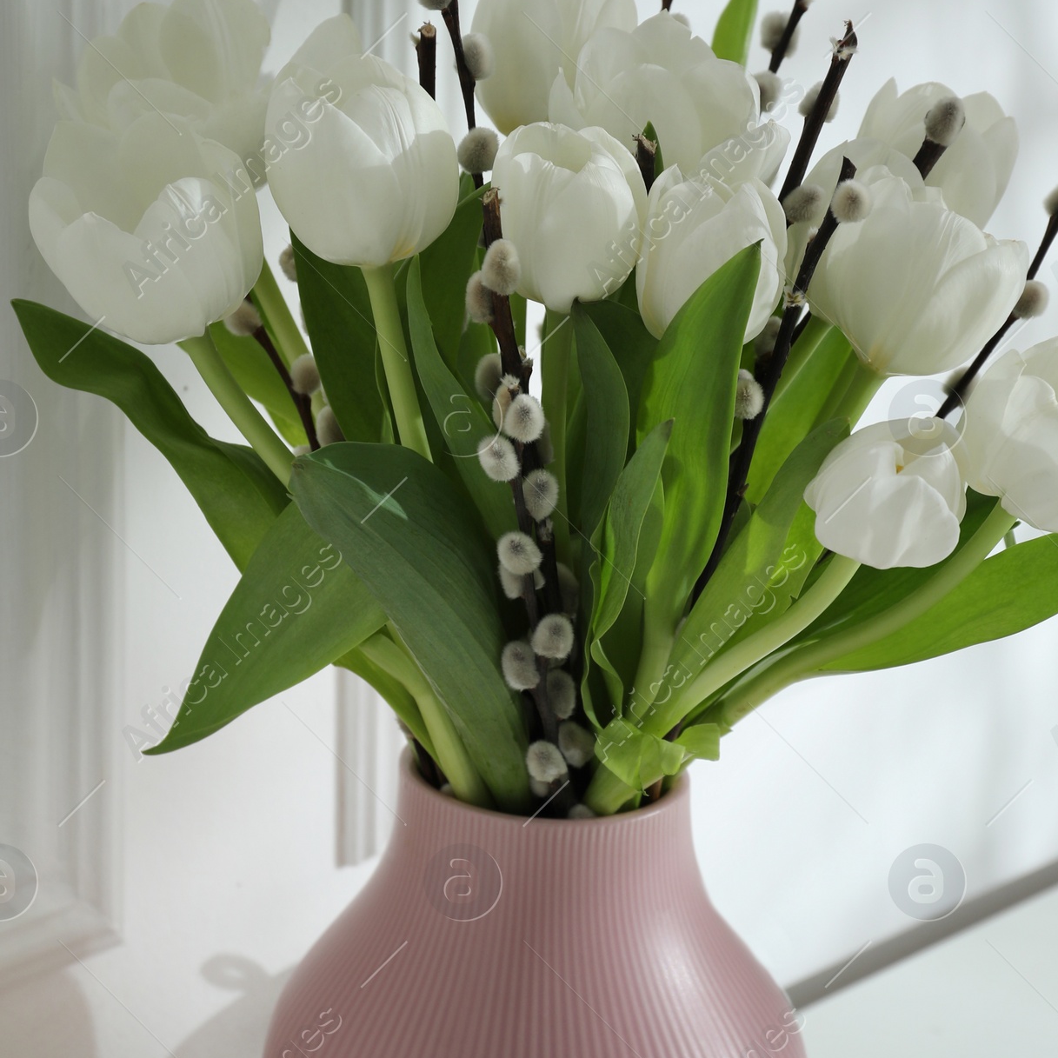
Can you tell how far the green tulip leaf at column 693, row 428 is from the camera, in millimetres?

765

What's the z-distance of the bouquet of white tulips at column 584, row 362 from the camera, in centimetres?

75.6

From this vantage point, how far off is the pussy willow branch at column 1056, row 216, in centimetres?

80.1

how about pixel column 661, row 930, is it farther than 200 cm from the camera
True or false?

false

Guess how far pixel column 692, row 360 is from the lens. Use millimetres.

749

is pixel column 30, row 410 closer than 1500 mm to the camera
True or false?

true

